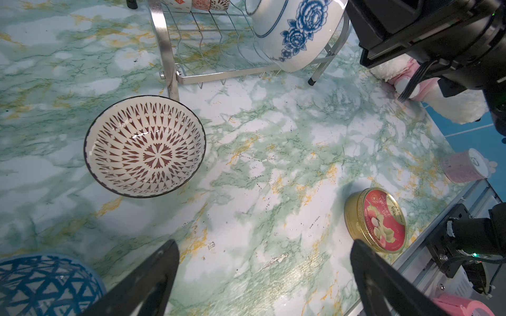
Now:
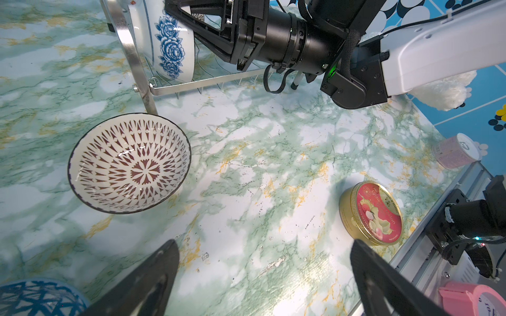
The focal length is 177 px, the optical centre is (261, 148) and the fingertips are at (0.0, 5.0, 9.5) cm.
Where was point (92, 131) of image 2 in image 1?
[109, 110]
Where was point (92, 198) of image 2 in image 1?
[107, 179]
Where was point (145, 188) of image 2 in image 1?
[157, 173]
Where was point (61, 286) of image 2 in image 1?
[75, 263]
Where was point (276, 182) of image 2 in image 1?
[284, 178]
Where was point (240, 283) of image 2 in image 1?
[243, 275]
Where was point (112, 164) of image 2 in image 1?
[126, 145]
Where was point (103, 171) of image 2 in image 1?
[116, 151]
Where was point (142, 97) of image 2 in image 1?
[167, 84]
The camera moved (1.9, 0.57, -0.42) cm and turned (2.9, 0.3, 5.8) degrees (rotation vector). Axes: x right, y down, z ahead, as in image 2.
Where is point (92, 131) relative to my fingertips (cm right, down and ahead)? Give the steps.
Same point in image 1: (109, 110)
Lens distortion: small
With the camera's turn undone = (109, 110) rotated by (-2.9, -0.3, -5.8) degrees = (106, 135)
Disparity in x = 106 − 92 = 14 px
Pixels from centre = 106 − 261 = -155 px
Depth = (focal length × move right − pixels from centre × move ahead) ÷ disparity = (177 × 1.9 − (-155) × (-0.42)) ÷ 14 = (336.3 − 65.1) ÷ 14 = 271.2 ÷ 14 = 19.4 cm
Right of the camera = (x − centre x) × depth ÷ focal length = (92 − 261) × 19.4 ÷ 177 = -18.5 cm
Down from the camera = (y − centre y) × depth ÷ focal length = (131 − 148) × 19.4 ÷ 177 = -1.9 cm
Offset = (right, down, depth) − fingertips = (-18.5, -1.9, 19.4) − (0.0, 5.0, 9.5) = (-18.5, -6.9, 9.9) cm
Between the fingers? no
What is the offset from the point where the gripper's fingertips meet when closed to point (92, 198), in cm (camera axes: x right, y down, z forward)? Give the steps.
Same point in image 1: (107, 179)
Lens distortion: small
With the camera's turn undone = (107, 179) rotated by (-2.9, -0.3, -5.8) degrees = (108, 204)
Disparity in x = 108 − 92 = 16 px
Pixels from centre = 108 − 261 = -153 px
Depth = (focal length × move right − pixels from centre × move ahead) ÷ disparity = (177 × 1.9 − (-153) × (-0.42)) ÷ 16 = (336.3 − 64.26) ÷ 16 = 272.04 ÷ 16 = 17.0 cm
Right of the camera ≈ -16.2 cm
Down from the camera ≈ 4.5 cm
Offset = (right, down, depth) − fingertips = (-16.2, 4.5, 17.0) − (0.0, 5.0, 9.5) = (-16.2, -0.5, 7.5) cm
Between the fingers? no
